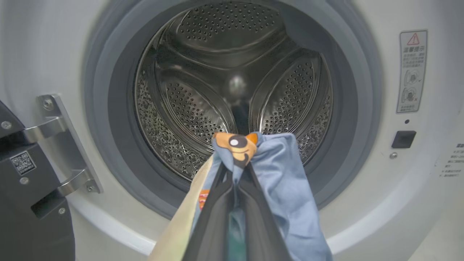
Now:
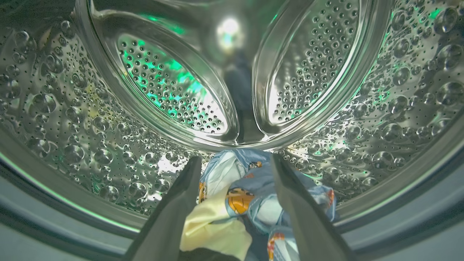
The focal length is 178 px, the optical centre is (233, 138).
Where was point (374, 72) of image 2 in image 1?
[322, 111]
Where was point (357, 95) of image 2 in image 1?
[314, 125]
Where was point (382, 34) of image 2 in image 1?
[325, 94]
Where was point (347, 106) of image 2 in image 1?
[309, 131]
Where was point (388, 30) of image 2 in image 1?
[327, 92]
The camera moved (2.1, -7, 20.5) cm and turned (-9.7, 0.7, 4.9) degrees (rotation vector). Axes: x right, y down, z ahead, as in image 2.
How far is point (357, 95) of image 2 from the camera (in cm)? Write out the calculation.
Match in image 1: (314, 125)
Lens distortion: small
Without the rotation = (314, 125) rotated by (9.7, -0.7, -4.9) degrees = (311, 87)
Shift in x = 311 - 357 = -46 px
Pixels from centre = 311 - 233 = 78 px
Depth = (focal length × move right - pixels from centre × move ahead) / shift = (178 × 2.1 - 78 × 20.5) / (-46) = (373.8 - 1599) / (-46) = -1225.2 / (-46) = 26.6 cm
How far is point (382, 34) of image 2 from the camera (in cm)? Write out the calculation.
Match in image 1: (325, 94)
Lens distortion: too large to triangulate
Estimated depth ≈ 22.7 cm
